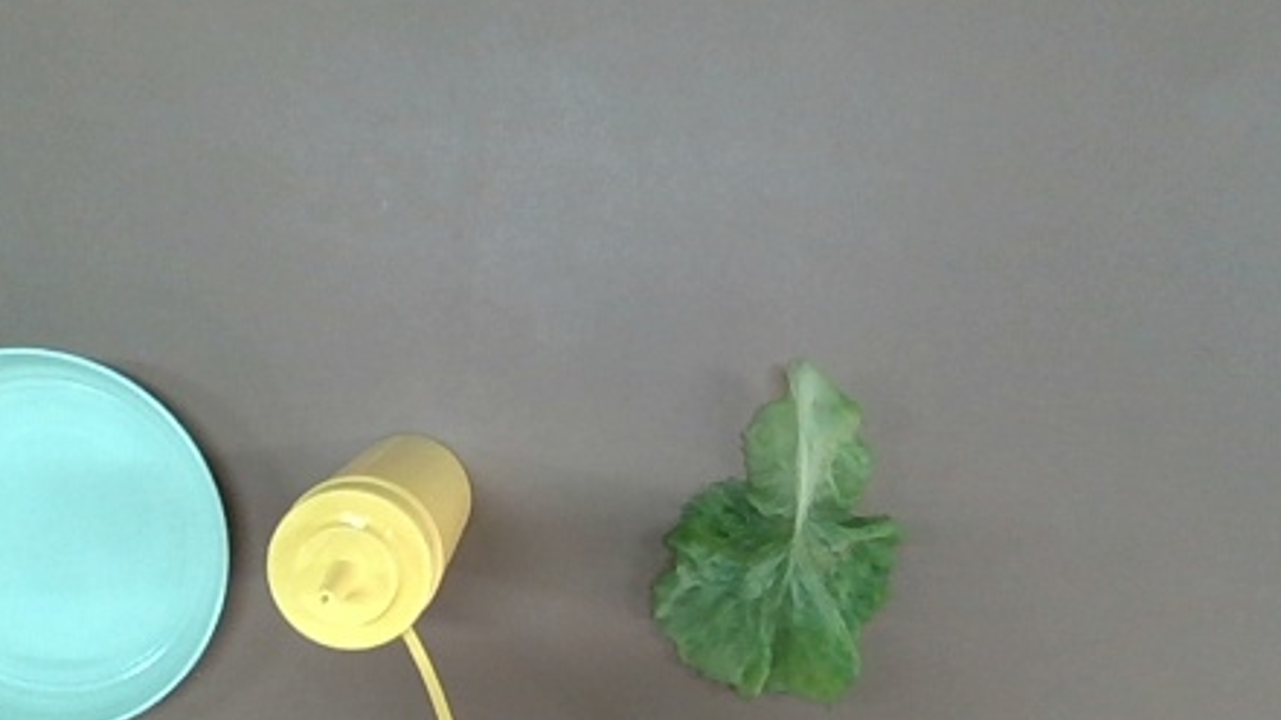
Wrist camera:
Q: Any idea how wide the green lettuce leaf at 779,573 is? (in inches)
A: 4.1 in
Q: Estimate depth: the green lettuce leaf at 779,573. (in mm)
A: 560 mm
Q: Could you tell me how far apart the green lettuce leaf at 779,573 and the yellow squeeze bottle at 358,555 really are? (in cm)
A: 24.3 cm
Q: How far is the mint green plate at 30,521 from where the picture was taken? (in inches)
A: 22.6 in
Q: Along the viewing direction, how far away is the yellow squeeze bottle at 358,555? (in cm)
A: 40.3 cm
